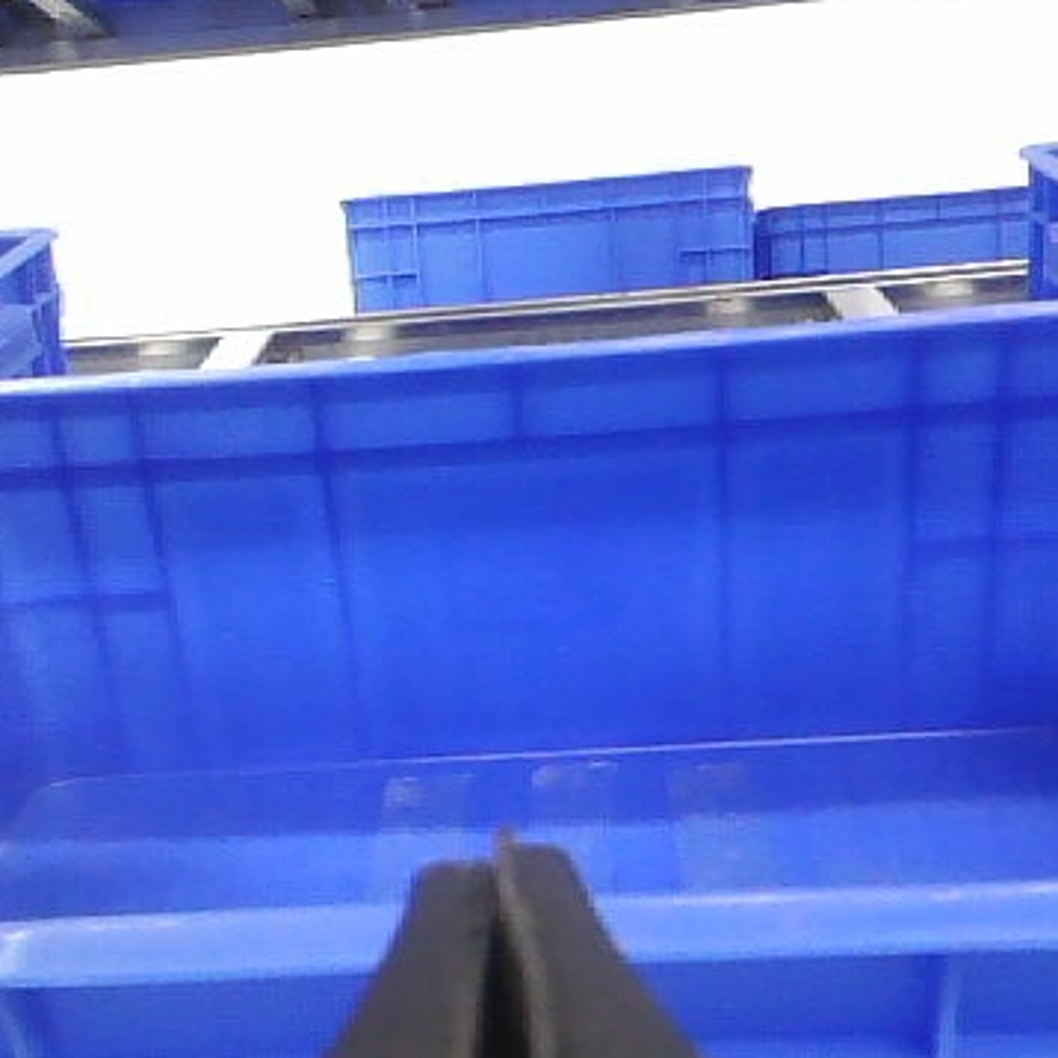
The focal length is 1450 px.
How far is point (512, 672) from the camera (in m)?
0.543
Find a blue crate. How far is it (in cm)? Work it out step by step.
Pixel: (675, 229)
Edge pixels: (354, 256), (751, 223)
Apparent size = √((751 − 354)² + (256 − 223)²) = 398 px
True size ≈ 42.2 cm
Depth = focal length × true size ÷ apparent size = 1450 × 42.2 ÷ 398 = 153.7 cm
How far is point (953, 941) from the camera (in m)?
0.204
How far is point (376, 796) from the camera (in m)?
0.543
